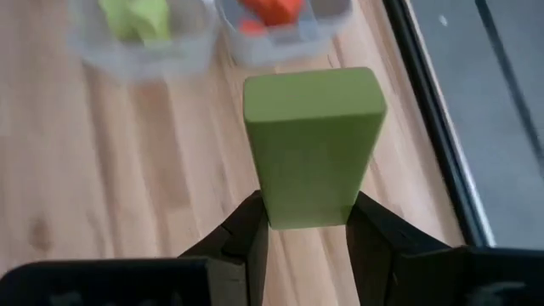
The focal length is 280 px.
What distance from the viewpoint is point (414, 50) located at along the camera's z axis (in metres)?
0.383

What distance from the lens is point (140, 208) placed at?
301mm

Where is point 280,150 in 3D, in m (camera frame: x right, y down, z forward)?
(0.001, -0.001, 0.066)

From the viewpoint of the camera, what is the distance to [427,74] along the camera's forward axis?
1.248 ft

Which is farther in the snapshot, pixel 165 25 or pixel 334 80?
pixel 165 25

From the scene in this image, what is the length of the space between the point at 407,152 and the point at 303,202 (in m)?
0.328

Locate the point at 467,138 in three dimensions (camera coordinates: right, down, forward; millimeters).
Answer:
(1002, -83, 1452)

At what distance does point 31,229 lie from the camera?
0.911ft

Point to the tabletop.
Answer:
(128,171)

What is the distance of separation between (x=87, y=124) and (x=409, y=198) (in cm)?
39.7

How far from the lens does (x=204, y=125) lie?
12.97 inches

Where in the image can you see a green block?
[314,144]

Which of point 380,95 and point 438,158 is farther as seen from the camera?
point 438,158

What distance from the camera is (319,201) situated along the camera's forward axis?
8.6 cm

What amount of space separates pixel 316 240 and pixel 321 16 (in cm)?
28.4

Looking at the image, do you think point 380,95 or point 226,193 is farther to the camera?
point 226,193

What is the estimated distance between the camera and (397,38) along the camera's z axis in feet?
1.293

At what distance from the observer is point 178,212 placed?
12.09 inches

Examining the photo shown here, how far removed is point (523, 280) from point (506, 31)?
218.7cm
